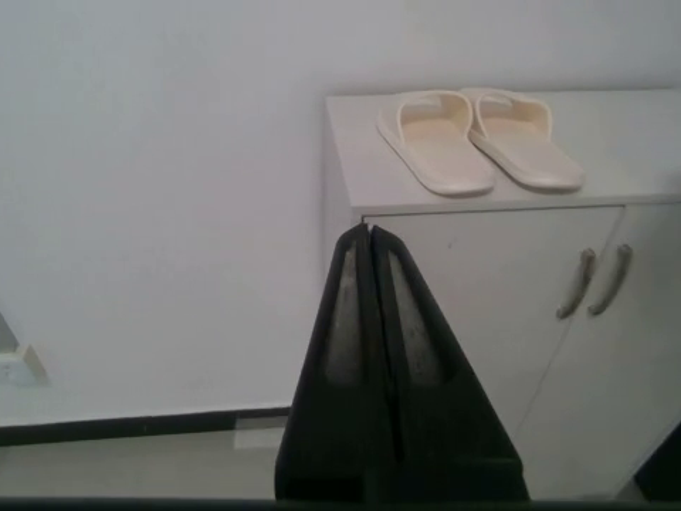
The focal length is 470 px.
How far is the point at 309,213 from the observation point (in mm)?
615

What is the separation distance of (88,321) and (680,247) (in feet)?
2.38

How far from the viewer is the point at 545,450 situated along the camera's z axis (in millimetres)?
603

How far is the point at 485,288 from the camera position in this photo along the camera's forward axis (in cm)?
39.7

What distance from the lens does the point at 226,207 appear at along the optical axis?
59.6 cm

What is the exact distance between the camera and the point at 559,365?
487mm

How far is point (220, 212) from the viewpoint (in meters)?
0.60

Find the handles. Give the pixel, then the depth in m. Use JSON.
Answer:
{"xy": [615, 286], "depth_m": 0.410}

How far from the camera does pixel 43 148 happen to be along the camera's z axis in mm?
517

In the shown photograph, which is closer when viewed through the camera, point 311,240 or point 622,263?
point 622,263

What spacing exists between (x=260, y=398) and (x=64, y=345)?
333 mm

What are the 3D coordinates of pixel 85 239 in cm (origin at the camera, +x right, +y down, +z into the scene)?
(-33.0, -2.1, 59.2)

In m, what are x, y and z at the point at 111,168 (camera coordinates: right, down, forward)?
(-0.270, -0.103, 0.541)

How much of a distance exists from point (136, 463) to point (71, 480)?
110 mm

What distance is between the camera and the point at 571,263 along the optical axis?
0.40m

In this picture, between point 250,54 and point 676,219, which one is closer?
point 676,219

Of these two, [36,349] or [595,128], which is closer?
[595,128]

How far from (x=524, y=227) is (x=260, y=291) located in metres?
0.42
